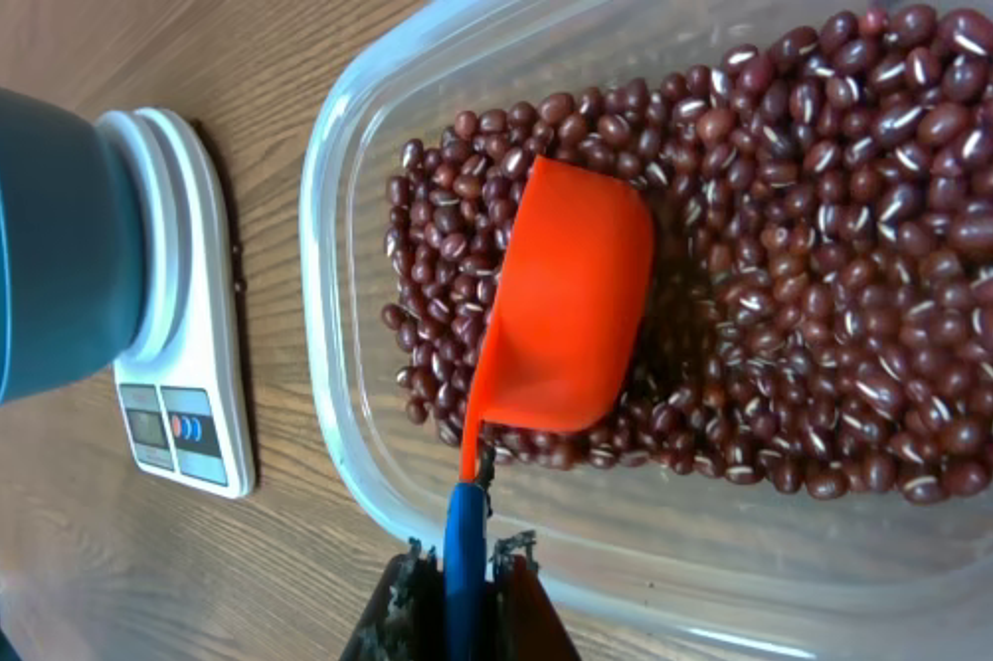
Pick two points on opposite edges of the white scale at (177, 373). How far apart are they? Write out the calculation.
Physical span ≈ 21.3 cm
Opposite edges: (150, 109), (191, 485)
Span in the image = √((191 - 150)² + (485 - 109)²) = 378 px
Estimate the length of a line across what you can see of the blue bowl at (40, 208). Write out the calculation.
Physical span ≈ 14.0 cm
Opposite edges: (25, 97), (61, 385)
Span in the image = √((61 - 25)² + (385 - 97)²) = 290 px
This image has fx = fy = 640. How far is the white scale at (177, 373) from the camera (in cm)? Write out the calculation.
Distance = focal length · physical span / span in the image = 640 · 21.3 / 378 = 36.1 cm
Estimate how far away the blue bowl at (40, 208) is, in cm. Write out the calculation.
Distance = focal length · physical span / span in the image = 640 · 14.0 / 290 = 30.9 cm
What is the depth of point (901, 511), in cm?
14.4
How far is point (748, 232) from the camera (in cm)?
13.5
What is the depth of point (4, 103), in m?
0.291
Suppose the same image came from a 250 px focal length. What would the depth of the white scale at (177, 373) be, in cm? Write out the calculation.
Distance = focal length · physical span / span in the image = 250 · 21.3 / 378 = 14.1 cm
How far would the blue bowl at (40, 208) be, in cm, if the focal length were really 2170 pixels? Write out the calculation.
Distance = focal length · physical span / span in the image = 2170 · 14.0 / 290 = 104.8 cm
